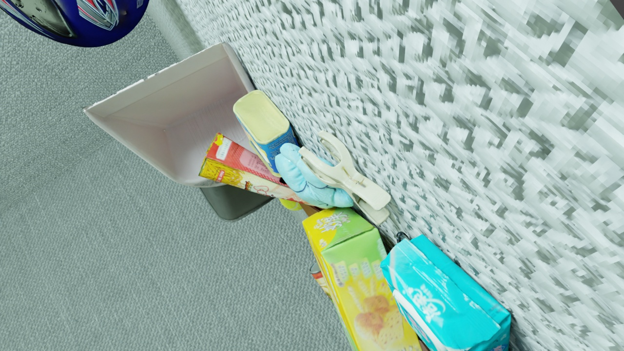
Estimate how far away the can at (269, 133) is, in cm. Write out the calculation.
Edge pixels: (235, 102), (281, 176)
True span ≈ 12.4 cm
Apparent span = √((281 - 235)² + (176 - 102)²) = 87 px
Focal length ≈ 450 px
Depth = focal length · true span / apparent span = 450 · 12.4 / 87 = 64.1 cm
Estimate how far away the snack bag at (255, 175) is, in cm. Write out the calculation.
Edge pixels: (200, 168), (308, 203)
True span ≈ 18.0 cm
Apparent span = √((308 - 200)² + (203 - 168)²) = 114 px
Depth = focal length · true span / apparent span = 450 · 18.0 / 114 = 71.1 cm
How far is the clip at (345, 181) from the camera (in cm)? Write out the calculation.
Edge pixels: (318, 133), (389, 212)
True span ≈ 9.7 cm
Apparent span = √((389 - 318)² + (212 - 133)²) = 106 px
Depth = focal length · true span / apparent span = 450 · 9.7 / 106 = 41.2 cm
